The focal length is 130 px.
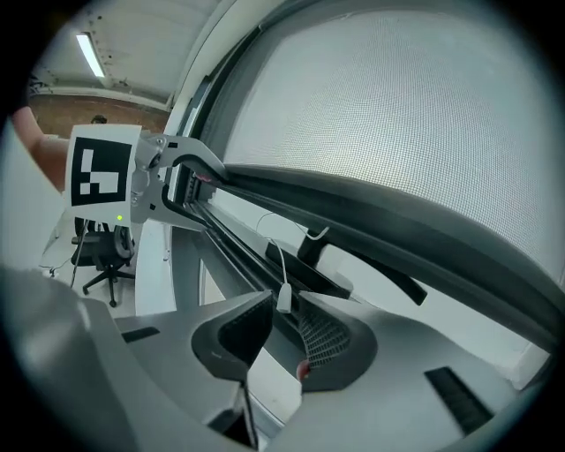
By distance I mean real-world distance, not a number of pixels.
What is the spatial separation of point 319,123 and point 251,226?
215 mm

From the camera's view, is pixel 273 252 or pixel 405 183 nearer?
pixel 405 183

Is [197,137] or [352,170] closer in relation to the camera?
[352,170]

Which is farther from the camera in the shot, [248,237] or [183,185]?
[183,185]

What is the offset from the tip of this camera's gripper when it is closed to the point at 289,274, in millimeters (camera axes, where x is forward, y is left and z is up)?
(42, -12, -3)

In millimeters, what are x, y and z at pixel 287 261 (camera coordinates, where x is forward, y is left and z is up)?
(155, -3, -42)

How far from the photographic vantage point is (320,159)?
0.165 metres

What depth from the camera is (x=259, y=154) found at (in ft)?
0.820

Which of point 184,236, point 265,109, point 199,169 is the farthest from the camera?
point 184,236

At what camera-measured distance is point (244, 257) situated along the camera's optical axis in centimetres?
17.3

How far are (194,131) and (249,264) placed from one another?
1.407 feet

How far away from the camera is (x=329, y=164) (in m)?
0.157

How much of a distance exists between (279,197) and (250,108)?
366 millimetres

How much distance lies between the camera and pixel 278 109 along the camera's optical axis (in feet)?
0.740

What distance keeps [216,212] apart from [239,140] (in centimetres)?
20.2

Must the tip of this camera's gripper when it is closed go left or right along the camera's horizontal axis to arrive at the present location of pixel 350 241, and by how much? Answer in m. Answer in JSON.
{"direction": "right", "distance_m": 0.053}

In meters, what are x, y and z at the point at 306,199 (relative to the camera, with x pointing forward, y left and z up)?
(0.109, -0.018, 0.022)

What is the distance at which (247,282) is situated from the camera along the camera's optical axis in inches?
5.68

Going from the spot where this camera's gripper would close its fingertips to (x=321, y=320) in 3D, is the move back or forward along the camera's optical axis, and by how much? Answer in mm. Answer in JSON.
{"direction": "back", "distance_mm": 34}

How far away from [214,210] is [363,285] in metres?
0.341

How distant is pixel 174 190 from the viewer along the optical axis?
341 millimetres

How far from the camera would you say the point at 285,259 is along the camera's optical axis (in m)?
0.157

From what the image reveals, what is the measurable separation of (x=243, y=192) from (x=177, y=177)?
34.3cm

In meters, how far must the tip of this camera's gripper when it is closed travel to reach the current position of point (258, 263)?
0.059

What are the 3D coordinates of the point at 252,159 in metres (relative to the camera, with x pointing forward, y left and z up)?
(0.266, 0.072, 0.146)

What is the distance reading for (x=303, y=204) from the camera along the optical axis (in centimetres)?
11.2

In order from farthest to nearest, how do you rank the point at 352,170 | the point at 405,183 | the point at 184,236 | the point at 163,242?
the point at 163,242, the point at 184,236, the point at 352,170, the point at 405,183
